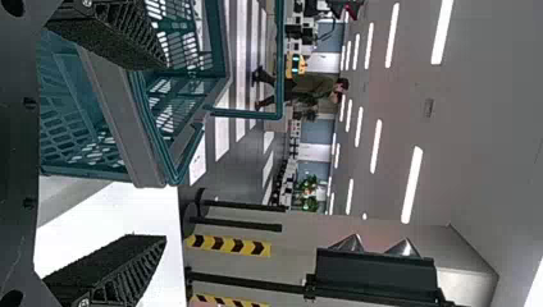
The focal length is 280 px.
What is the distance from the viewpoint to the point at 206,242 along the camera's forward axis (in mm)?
2572

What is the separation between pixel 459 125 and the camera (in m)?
3.014

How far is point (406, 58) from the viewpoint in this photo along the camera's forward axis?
4813 mm

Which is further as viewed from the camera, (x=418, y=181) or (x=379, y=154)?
(x=379, y=154)

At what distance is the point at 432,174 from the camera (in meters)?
3.537

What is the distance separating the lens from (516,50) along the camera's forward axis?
2.254 m

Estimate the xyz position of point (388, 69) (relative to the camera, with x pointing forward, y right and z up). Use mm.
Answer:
(5867, 2482, 1757)

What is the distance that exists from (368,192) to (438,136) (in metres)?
3.449

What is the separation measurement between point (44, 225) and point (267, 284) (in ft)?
5.175

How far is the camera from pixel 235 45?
3685 mm

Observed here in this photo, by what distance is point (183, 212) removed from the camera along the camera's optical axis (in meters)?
2.508

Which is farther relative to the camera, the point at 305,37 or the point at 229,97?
the point at 305,37

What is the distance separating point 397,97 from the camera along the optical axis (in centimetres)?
515.5

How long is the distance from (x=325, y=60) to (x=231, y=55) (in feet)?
32.406

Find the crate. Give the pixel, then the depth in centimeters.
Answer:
(115,115), 24.6 centimeters

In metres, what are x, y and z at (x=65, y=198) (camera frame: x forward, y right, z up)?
(0.349, -0.261, -0.059)

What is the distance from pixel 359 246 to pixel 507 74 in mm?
1967

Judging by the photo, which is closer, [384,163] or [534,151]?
[534,151]
